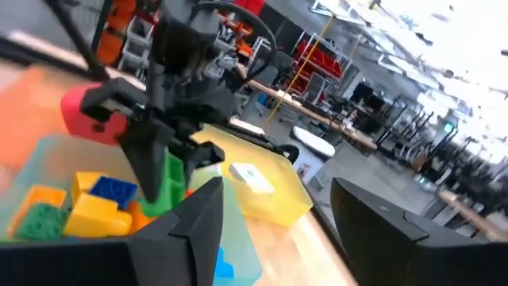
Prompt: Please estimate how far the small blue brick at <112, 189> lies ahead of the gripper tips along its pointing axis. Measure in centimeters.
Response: approximately 16.3 cm

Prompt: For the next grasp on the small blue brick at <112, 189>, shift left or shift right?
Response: left

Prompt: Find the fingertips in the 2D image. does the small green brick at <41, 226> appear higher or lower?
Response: lower

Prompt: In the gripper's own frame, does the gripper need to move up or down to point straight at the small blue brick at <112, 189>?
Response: down

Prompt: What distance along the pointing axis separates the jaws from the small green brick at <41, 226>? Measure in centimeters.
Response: approximately 9.8 cm

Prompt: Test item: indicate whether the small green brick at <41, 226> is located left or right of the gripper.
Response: left

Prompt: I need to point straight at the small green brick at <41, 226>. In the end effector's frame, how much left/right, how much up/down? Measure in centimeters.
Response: left: 20.8 cm and down: 9.6 cm

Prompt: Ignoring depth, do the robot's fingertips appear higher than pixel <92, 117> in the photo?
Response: no

